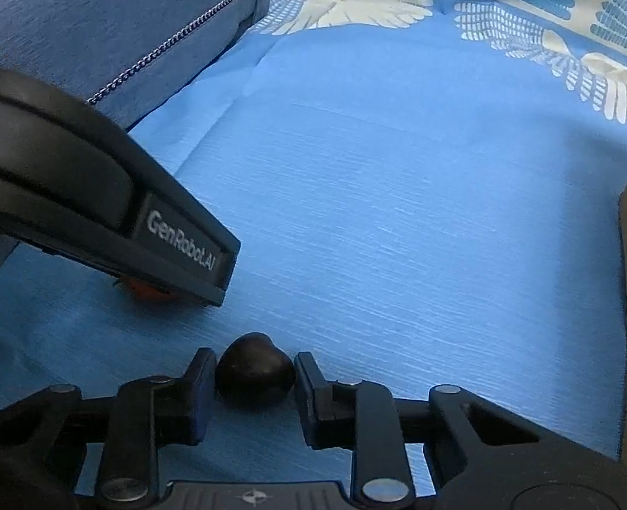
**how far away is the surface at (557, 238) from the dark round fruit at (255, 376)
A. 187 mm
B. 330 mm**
A

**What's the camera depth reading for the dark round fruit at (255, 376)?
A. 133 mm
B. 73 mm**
A

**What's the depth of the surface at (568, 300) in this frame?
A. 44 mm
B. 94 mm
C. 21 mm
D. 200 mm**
D

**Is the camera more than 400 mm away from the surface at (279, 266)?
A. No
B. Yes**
A

